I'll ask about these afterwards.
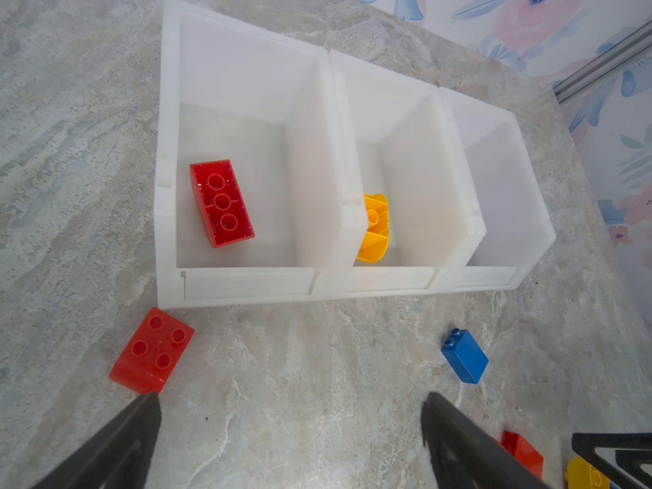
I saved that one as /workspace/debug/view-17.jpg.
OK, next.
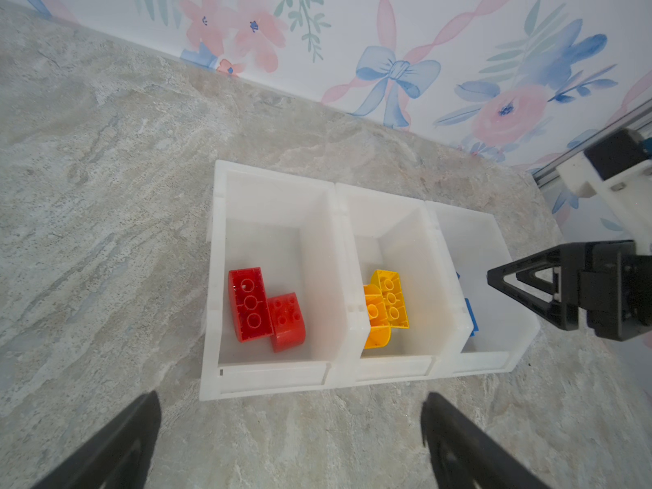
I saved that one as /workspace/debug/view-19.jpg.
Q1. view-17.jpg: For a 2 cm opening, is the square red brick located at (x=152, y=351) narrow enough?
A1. no

